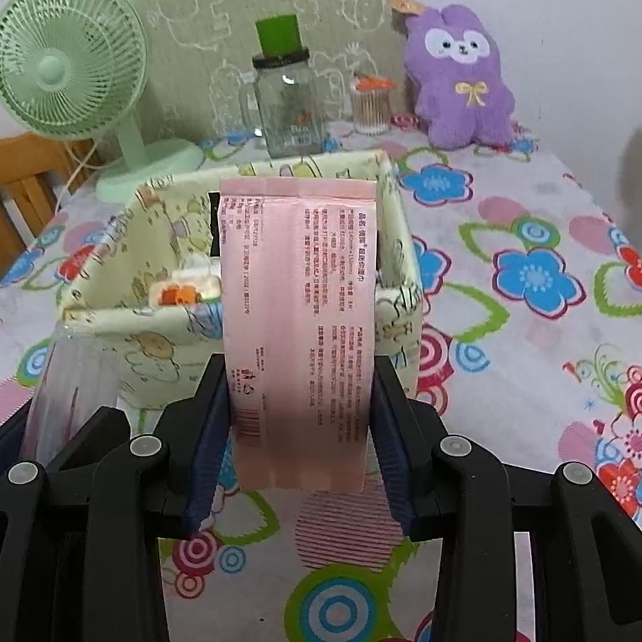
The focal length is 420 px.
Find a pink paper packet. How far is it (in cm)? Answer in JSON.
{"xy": [296, 239], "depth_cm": 9.9}
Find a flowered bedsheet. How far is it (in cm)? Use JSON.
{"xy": [559, 352], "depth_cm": 24.2}
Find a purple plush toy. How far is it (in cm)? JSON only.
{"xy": [450, 57], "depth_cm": 46.7}
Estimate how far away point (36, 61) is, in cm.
36.2
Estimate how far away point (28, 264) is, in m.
0.457
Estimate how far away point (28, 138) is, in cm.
62.9
